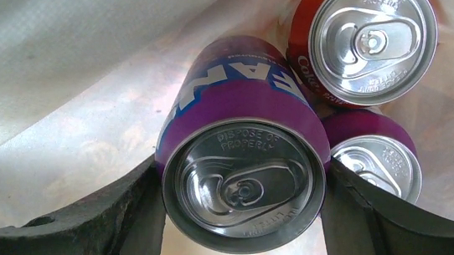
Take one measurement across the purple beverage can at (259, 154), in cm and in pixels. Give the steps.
Physical size: about 5.9 cm
Opposite edges: (170, 113), (324, 184)
Apparent size = sqrt((324 - 170)^2 + (184 - 113)^2) = 170 px
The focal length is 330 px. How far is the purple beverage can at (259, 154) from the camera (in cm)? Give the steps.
Depth = focal length * physical size / apparent size = 330 * 5.9 / 170 = 11.5 cm
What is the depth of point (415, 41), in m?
0.133
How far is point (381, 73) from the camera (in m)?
0.139
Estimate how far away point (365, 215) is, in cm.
8.5
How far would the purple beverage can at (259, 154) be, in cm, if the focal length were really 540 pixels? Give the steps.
Depth = focal length * physical size / apparent size = 540 * 5.9 / 170 = 18.7 cm
